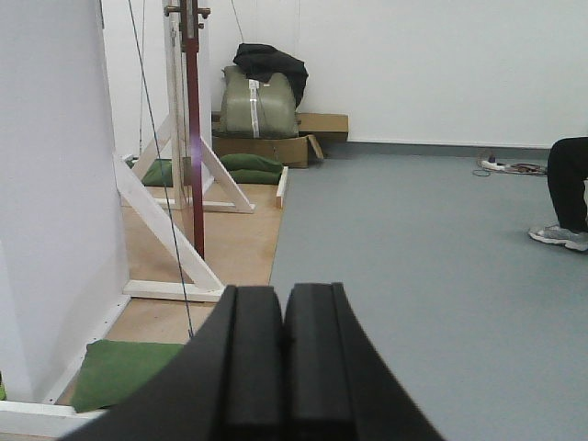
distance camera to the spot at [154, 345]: 1.24 meters.
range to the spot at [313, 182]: 3.24 meters.
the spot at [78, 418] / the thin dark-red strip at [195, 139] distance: 0.94 meters.
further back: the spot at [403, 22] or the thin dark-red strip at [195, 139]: The spot at [403, 22].
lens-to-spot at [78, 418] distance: 1.11 meters.
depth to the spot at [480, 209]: 2.83 meters.
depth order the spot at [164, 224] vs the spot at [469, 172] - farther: The spot at [469, 172].
